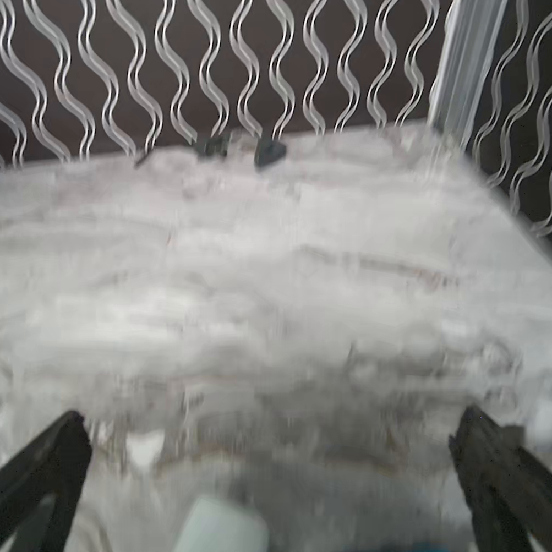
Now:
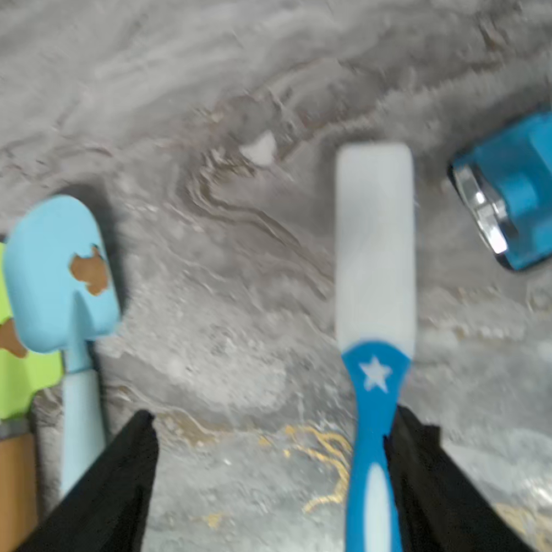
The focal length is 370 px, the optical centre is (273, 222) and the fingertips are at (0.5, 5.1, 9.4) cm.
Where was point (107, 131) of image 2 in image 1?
[27, 353]
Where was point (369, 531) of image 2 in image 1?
out of view
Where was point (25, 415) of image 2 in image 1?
out of view
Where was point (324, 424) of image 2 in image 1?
out of view
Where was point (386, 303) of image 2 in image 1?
out of view
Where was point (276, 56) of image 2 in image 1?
[205, 360]
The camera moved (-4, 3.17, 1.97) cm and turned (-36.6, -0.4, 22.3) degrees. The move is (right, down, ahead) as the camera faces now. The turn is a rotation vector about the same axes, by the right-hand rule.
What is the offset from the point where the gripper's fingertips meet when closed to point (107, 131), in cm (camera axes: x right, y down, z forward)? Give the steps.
In image 1: (27, 353)
Lens distortion: small, but non-square pixels can throw off triangulation
Estimated depth ≈ 25.0 cm
Right of the camera ≈ -11.2 cm
Down from the camera ≈ -5.8 cm
Offset = (right, down, depth) - fingertips = (-11.2, -5.8, 25.0) - (0.5, 5.1, 9.4) = (-11.7, -10.9, 15.6) cm
Between the fingers? no
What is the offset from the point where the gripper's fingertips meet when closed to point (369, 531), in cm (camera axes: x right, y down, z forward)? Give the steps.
In image 1: out of view, so can't triangulate
Estimated depth ≈ 14.0 cm
Right of the camera ≈ 3.7 cm
Down from the camera ≈ 11.0 cm
Offset = (right, down, depth) - fingertips = (3.7, 11.0, 14.0) - (0.5, 5.1, 9.4) = (3.2, 5.9, 4.6) cm
Between the fingers? no
